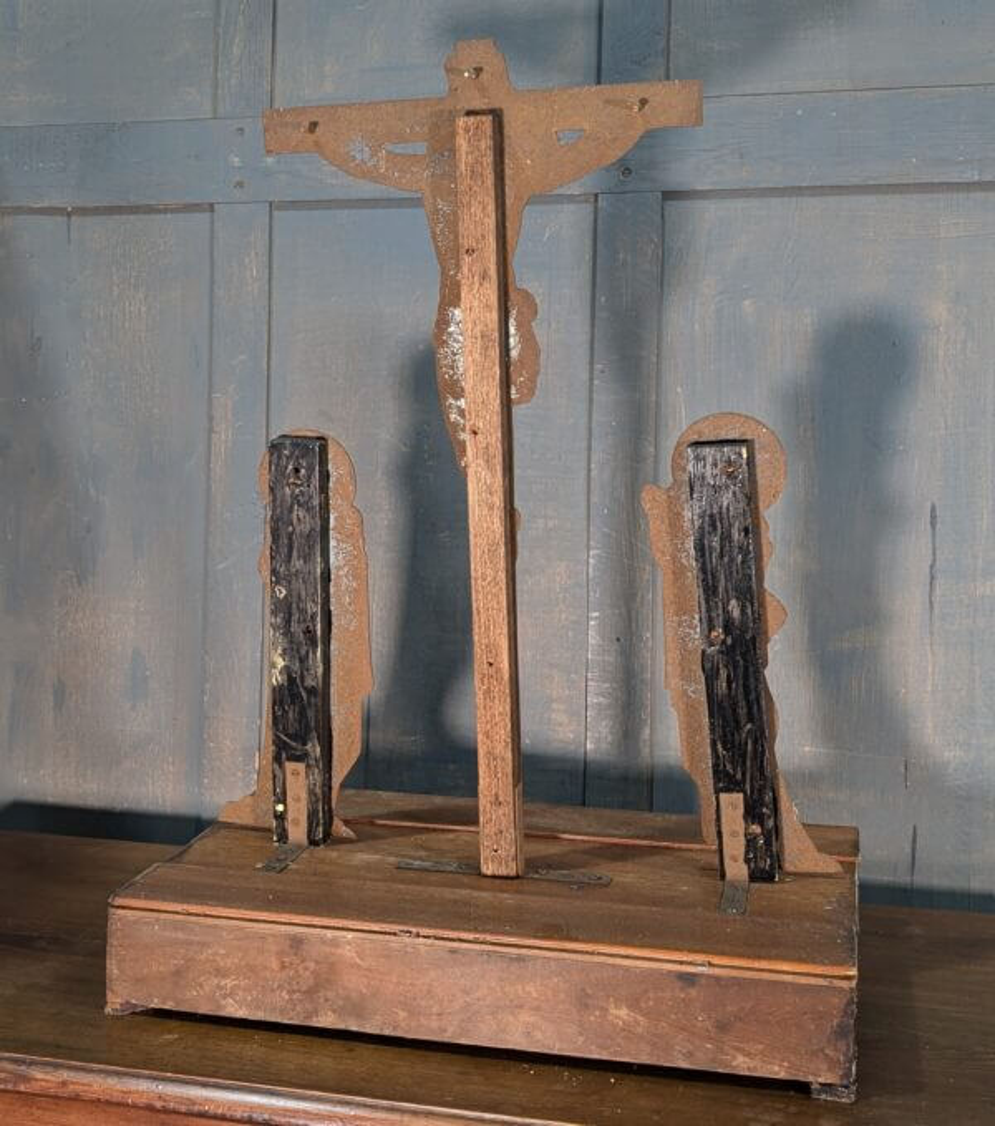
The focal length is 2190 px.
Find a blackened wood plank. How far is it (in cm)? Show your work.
Pixel: (732, 640)
Edge pixels: (715, 441), (755, 879)
Apparent size = √((755 - 715)² + (879 - 441)²) = 440 px
Physical size ≈ 33.4 cm
Distance = focal length × physical size / apparent size = 2190 × 33.4 / 440 = 166.2 cm
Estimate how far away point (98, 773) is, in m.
2.200
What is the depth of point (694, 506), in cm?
166.1
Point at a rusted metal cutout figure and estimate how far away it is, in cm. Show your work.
Pixel: (728, 640)
Edge pixels: (705, 418), (752, 879)
Apparent size = √((752 - 705)² + (879 - 418)²) = 463 px
Physical size ≈ 35.4 cm
Distance = focal length × physical size / apparent size = 2190 × 35.4 / 463 = 167.4 cm
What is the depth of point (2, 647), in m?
2.218
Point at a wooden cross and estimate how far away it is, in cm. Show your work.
Pixel: (483, 312)
Edge pixels: (483, 40), (496, 869)
Apparent size = √((496 - 483)² + (869 - 40)²) = 829 px
Physical size ≈ 63.7 cm
Distance = focal length × physical size / apparent size = 2190 × 63.7 / 829 = 168.3 cm
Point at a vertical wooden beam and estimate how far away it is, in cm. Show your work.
Pixel: (490, 485)
Edge pixels: (476, 113), (503, 869)
Apparent size = √((503 - 476)² + (869 - 113)²) = 756 px
Physical size ≈ 57.9 cm
Distance = focal length × physical size / apparent size = 2190 × 57.9 / 756 = 167.7 cm
